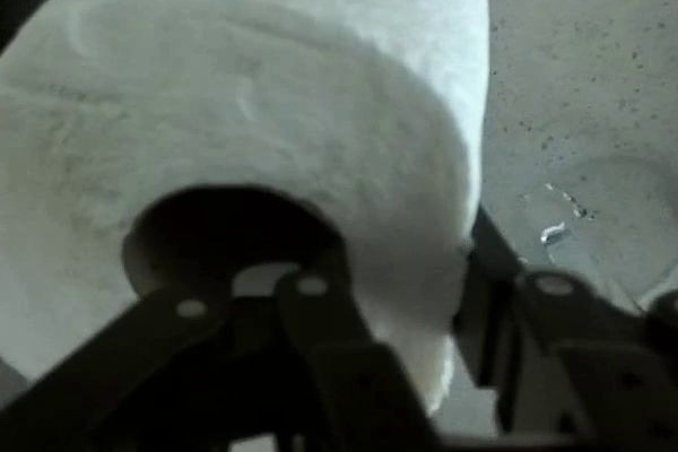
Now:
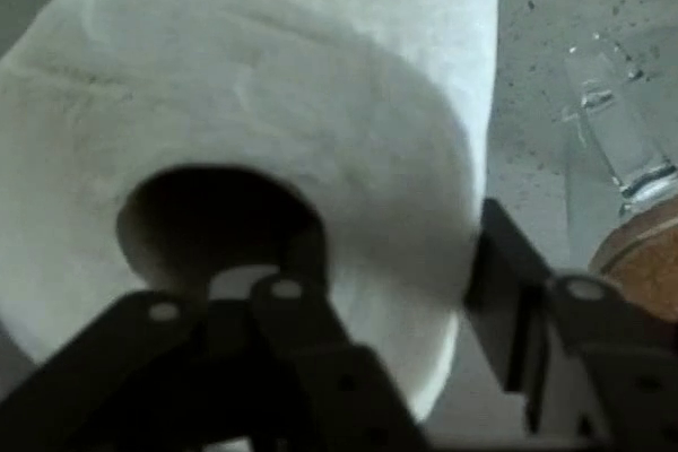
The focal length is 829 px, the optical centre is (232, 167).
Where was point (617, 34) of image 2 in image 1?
[549, 168]
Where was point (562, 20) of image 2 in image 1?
[497, 158]
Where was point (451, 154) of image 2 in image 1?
moved
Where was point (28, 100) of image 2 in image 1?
moved
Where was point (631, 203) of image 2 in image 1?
hidden
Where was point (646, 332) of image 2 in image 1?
on the gripper
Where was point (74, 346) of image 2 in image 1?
on the gripper
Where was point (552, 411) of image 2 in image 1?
on the gripper
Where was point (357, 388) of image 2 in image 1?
on the gripper
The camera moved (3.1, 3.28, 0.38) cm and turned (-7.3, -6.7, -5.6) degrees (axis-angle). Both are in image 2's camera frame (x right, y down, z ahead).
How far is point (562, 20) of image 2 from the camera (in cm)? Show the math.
In image 1: (497, 158)
Lens distortion: small
With the camera's turn undone = (497, 158) rotated by (7.3, 6.7, 5.6) degrees = (616, 81)
Disparity in y = 81 - 20 = 61 px
Pixels from centre = 81 - 167 = -86 px
Depth = (focal length · move down - pixels from centre · move ahead) / disparity = (829 · 3.28 - (-86) · 0.38) / 61 = (2719.12 - (-32.68)) / 61 = 2751.8 / 61 = 45.1 cm
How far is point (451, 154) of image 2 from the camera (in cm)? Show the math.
In image 1: it moved, so can't triangulate
Estimated depth ≈ 14.2 cm
